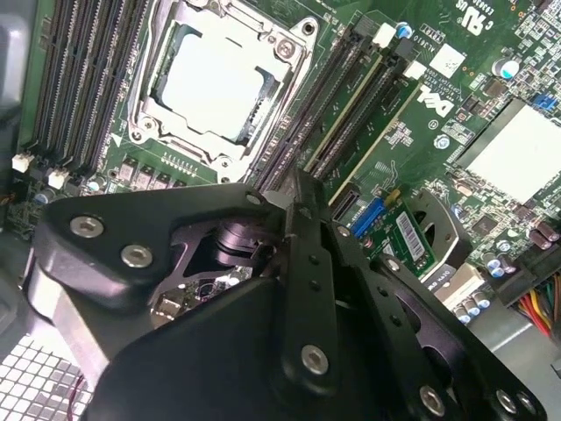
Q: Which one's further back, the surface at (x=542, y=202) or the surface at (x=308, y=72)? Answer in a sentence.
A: Seen from the camera, of the surface at (x=542, y=202) and the surface at (x=308, y=72) the further one is the surface at (x=542, y=202).
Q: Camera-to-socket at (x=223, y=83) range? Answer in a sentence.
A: In camera coordinates, the socket at (x=223, y=83) has a depth of 6.8 inches.
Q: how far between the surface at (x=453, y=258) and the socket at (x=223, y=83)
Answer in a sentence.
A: The socket at (x=223, y=83) lies at a distance from the surface at (x=453, y=258) of about 5.3 inches.
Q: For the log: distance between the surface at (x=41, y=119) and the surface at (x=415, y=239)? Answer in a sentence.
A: A string stretched from the surface at (x=41, y=119) to the surface at (x=415, y=239) would measure 8.2 inches.
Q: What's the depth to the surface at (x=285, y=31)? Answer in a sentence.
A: The camera is separated from the surface at (x=285, y=31) by 6.4 inches.
